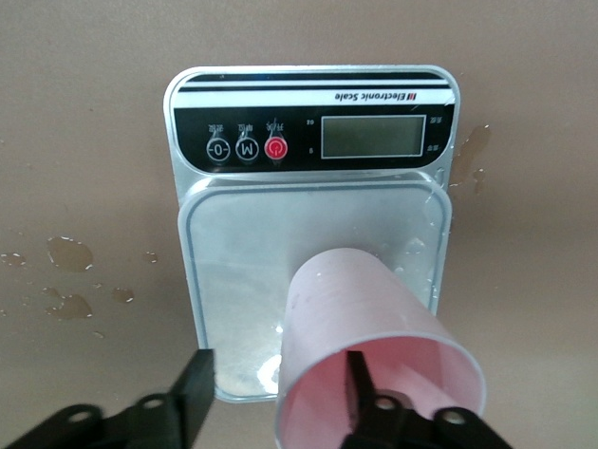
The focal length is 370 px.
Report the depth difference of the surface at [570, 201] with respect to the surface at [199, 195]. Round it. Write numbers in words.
six centimetres
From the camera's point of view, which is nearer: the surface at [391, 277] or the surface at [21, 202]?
the surface at [391, 277]
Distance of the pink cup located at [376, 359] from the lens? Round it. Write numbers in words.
eighteen centimetres
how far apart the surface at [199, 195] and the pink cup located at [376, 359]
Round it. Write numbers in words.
twelve centimetres
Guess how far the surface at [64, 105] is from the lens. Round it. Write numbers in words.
nineteen centimetres
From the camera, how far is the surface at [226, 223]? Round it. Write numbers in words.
nineteen centimetres
